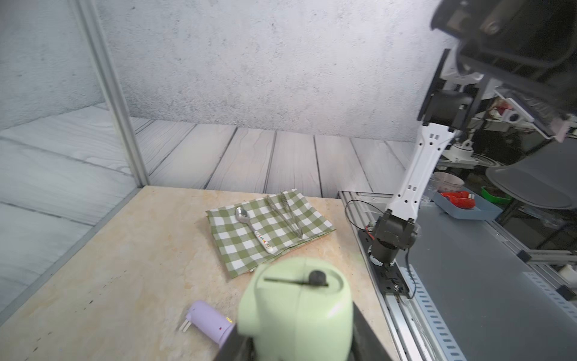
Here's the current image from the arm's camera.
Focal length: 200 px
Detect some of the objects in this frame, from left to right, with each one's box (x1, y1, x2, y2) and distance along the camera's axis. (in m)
1. purple handheld device: [179, 301, 234, 347], 0.340 m
2. green checkered cloth: [206, 189, 335, 278], 0.490 m
3. metal spoon: [235, 207, 274, 254], 0.571 m
4. blue plastic tray: [432, 188, 502, 221], 0.752 m
5. clear plastic container: [433, 171, 464, 192], 0.804 m
6. red object: [444, 195, 475, 209], 0.747 m

